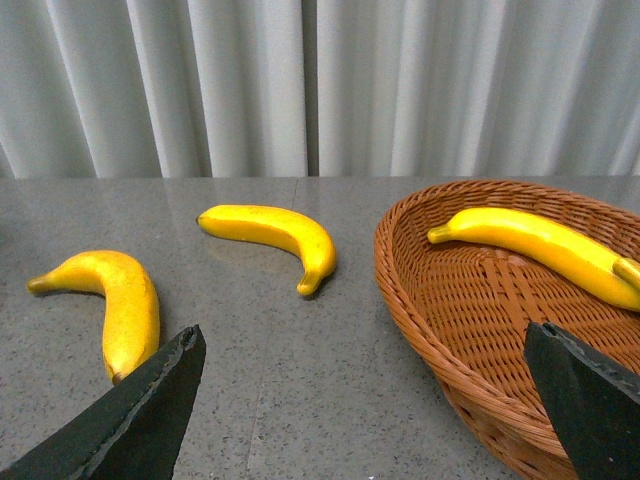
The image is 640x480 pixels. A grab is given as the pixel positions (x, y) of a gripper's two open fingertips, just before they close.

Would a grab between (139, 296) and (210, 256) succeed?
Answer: No

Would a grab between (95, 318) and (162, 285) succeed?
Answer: Yes

